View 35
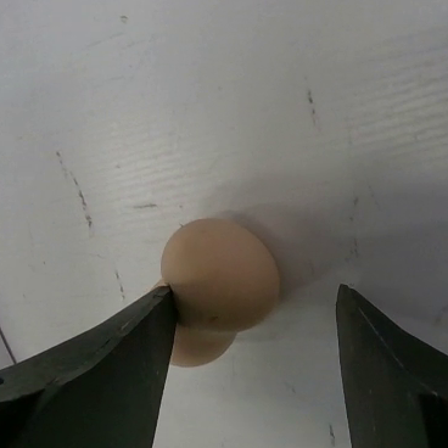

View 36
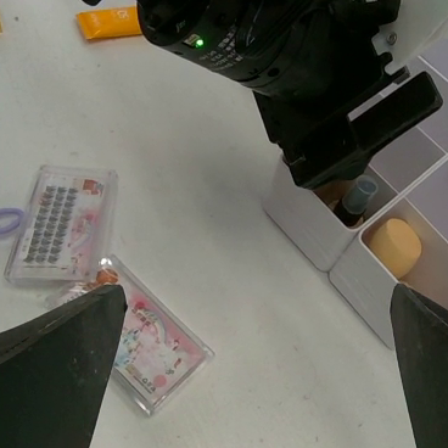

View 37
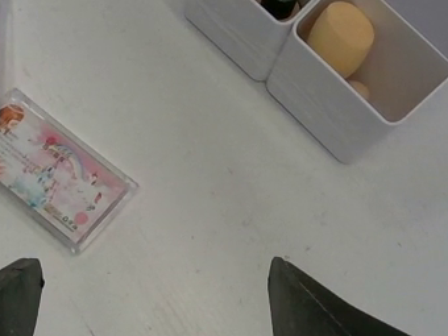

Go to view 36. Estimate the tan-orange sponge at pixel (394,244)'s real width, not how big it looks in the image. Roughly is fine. 4cm
